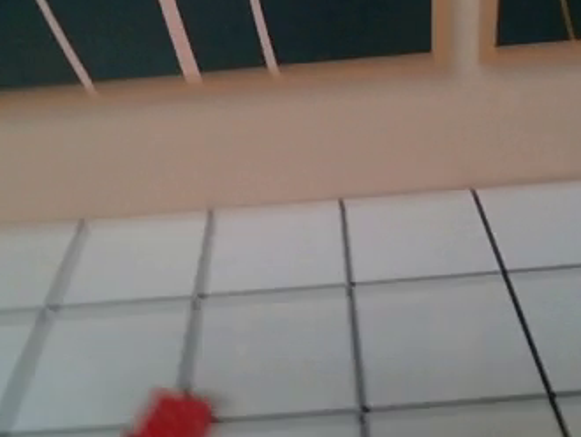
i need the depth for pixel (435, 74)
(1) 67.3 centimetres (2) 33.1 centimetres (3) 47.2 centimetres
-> 3
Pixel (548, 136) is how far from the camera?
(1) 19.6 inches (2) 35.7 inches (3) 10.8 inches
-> 1
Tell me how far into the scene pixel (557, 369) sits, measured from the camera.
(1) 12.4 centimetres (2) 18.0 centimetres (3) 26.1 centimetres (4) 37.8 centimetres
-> 4
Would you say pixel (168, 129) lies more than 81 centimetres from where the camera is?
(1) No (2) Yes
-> 1
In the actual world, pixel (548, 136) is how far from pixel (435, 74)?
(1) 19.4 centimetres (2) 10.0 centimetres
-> 2
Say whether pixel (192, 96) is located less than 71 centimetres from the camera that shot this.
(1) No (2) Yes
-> 2
